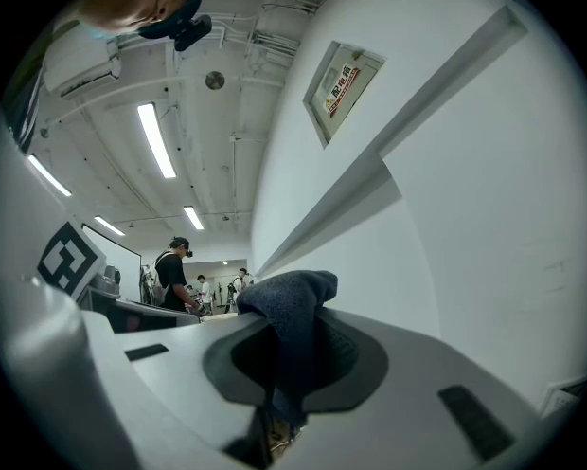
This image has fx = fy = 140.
[request] How far is the point at (410,188) from me, looking through this camera in meters?
[reply] 0.34 meters
[request] Can you see the blue cloth? Return a boolean.
[reply] True
[request] Is the point at (251,172) out past 6 meters from the camera? Return a boolean.
[reply] False
